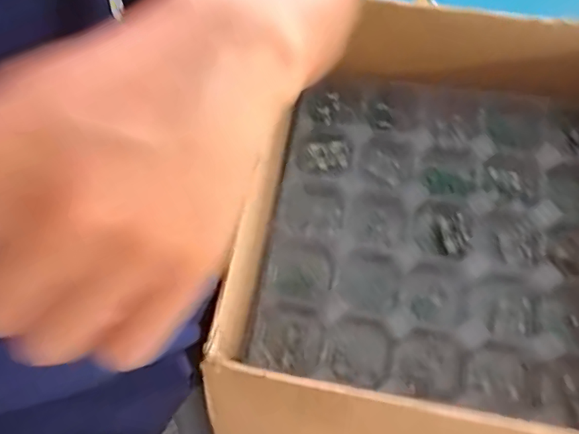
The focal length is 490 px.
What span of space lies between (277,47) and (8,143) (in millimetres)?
96

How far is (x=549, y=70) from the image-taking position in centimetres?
66.6

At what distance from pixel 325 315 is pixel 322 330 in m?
0.017

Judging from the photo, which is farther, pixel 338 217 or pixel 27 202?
pixel 338 217

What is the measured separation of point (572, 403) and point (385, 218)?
11.13 inches

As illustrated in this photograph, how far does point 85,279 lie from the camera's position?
135 mm

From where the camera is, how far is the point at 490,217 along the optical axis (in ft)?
1.965

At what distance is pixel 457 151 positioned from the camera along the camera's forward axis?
62.3 centimetres

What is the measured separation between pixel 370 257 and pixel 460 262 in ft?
0.346

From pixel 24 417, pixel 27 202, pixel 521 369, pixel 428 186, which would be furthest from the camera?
pixel 428 186

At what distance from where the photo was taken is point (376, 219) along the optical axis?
619 millimetres

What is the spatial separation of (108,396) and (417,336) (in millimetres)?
330

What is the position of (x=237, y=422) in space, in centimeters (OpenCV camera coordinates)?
(-4.9, 19.6, 47.3)

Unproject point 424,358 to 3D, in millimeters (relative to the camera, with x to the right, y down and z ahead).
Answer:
(152, 159, 555)

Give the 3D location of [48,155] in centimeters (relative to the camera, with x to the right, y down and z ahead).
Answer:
(-6.0, -1.5, 12.3)

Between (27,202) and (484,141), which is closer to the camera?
(27,202)

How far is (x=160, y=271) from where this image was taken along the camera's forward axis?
0.139 m

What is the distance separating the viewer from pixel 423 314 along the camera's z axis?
557 millimetres

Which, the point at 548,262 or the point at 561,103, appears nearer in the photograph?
the point at 548,262

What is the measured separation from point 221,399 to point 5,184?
36.9 cm

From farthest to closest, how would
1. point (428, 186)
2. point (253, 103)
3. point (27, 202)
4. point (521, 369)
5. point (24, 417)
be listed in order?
point (428, 186) → point (521, 369) → point (24, 417) → point (253, 103) → point (27, 202)

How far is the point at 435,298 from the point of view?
0.579 meters

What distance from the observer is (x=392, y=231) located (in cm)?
60.7
